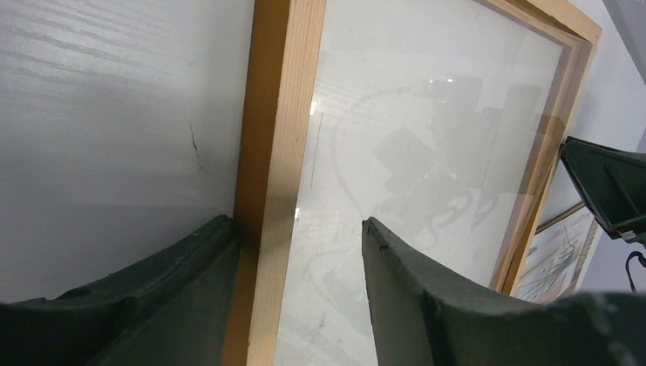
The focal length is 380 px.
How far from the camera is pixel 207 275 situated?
0.344 ft

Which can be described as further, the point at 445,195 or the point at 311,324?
the point at 445,195

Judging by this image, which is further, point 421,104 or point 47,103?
point 421,104

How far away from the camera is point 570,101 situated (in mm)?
350

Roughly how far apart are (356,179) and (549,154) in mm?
260

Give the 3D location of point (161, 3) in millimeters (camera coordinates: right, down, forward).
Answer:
(-48, -53, 110)

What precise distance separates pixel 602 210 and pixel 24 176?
409 millimetres

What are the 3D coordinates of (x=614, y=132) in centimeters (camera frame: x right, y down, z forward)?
(43.5, -7.6, 57.3)

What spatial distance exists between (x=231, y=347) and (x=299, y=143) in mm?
92

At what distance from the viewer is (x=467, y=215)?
30.6cm

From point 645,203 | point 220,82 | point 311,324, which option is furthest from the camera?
point 645,203

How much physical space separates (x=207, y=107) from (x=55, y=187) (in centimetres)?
5.2

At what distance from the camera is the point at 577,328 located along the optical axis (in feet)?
0.11

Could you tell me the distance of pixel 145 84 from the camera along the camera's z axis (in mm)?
113

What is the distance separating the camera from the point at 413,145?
22.4 centimetres

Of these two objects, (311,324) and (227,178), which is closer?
(227,178)

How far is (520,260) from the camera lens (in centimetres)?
39.5

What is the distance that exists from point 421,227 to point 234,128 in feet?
0.54

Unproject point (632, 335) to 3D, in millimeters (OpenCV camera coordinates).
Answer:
(25, 12, 31)

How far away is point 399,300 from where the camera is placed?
0.274ft

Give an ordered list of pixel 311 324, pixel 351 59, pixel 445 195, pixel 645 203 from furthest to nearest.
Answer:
pixel 645 203
pixel 445 195
pixel 311 324
pixel 351 59

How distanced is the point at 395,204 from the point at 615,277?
33.17 inches

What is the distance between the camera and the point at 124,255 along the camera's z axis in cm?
12.5
